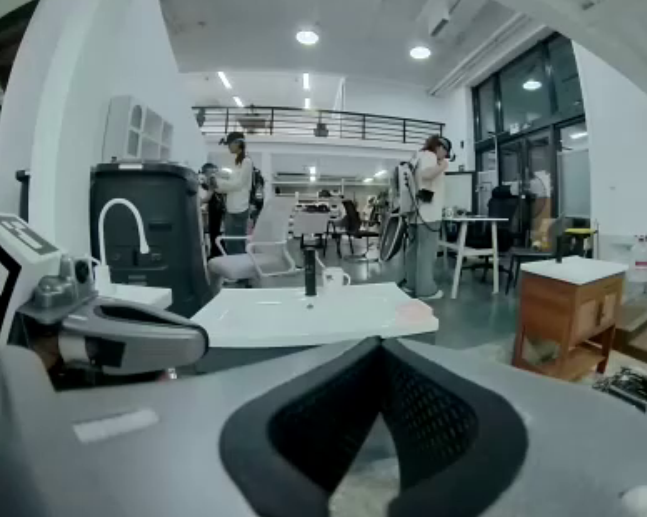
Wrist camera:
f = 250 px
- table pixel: x=299, y=317
